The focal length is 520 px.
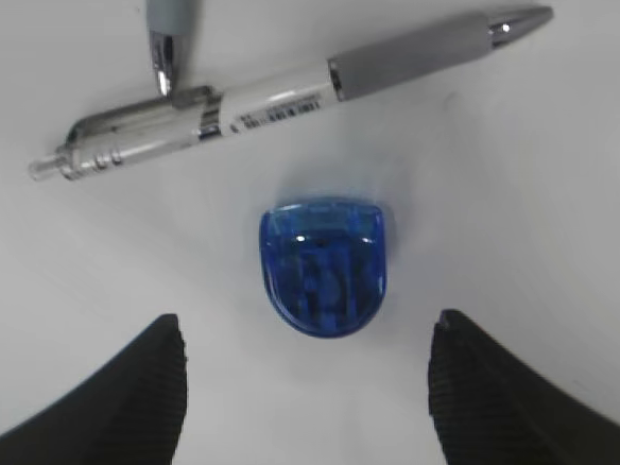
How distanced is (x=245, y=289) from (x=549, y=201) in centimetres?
9.8

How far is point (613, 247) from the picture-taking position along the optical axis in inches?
6.20

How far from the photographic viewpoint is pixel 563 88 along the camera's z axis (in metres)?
0.139

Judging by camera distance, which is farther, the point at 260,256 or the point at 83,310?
the point at 83,310

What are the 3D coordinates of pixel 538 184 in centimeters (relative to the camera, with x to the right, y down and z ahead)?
(6.6, -1.4, 15.1)

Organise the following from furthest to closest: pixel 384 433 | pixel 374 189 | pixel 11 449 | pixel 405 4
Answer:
pixel 384 433 → pixel 374 189 → pixel 405 4 → pixel 11 449

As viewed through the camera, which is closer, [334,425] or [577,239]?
[577,239]

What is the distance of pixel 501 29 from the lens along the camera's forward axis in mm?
127

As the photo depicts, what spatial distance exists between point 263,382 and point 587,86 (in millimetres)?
141

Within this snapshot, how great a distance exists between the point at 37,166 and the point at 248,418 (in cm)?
11.7

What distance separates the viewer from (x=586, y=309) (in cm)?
16.7

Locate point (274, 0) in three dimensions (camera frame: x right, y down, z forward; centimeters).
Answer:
(-0.9, -6.1, 13.5)

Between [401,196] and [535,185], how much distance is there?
0.125 ft

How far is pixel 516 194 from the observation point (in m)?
0.153

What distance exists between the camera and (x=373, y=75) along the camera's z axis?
133 mm

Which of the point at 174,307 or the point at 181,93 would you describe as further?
the point at 174,307

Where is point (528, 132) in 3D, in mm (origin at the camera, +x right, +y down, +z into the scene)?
(61, -28, 145)

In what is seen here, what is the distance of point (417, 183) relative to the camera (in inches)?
6.06

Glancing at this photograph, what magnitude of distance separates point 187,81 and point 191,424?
0.431 ft

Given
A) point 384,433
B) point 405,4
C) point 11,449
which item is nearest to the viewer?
point 11,449

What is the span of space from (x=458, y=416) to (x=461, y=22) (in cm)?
9.1

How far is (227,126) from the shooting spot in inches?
5.57

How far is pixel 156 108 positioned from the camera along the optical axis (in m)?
0.146
